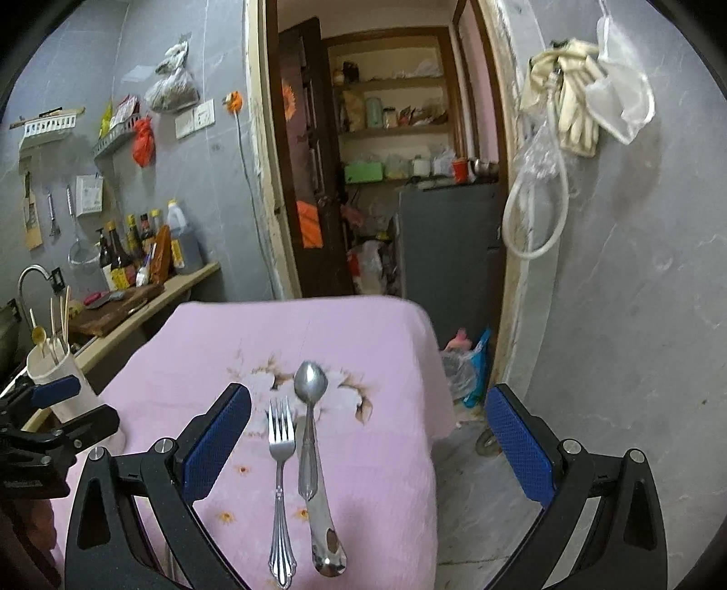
**Depth estimate for the surface at (380, 509), please.**
16.4 cm

**Depth estimate for the surface at (346, 163), please.**
179.8 cm

**Depth estimate for the knife at (324, 526), please.**
15.0 cm

**Depth estimate for the fork at (281, 472), please.**
19.7 cm

**Depth estimate for the surface at (206, 154), please.**
66.9 cm

